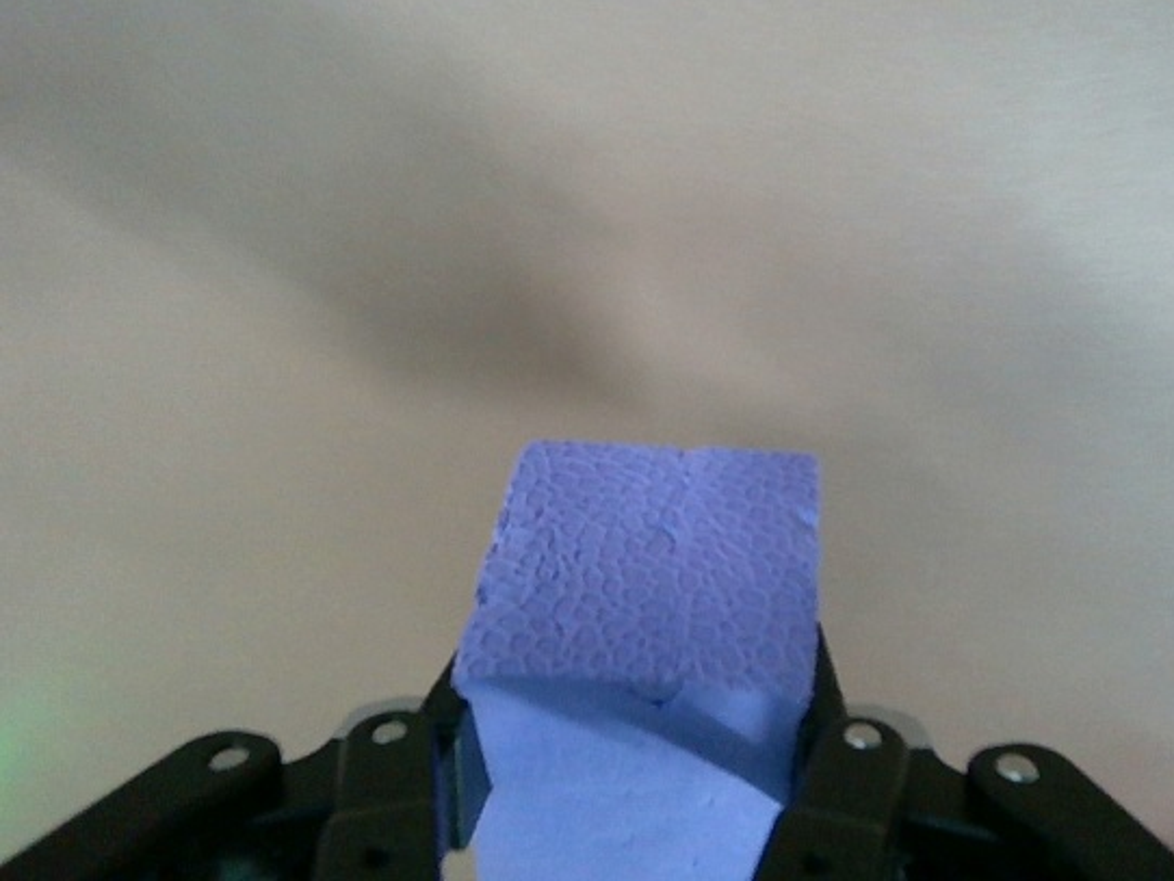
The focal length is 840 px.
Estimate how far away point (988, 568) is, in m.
0.300
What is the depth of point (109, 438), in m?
0.287
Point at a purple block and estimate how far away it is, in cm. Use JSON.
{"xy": [633, 674], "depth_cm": 12.0}
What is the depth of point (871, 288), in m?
0.255
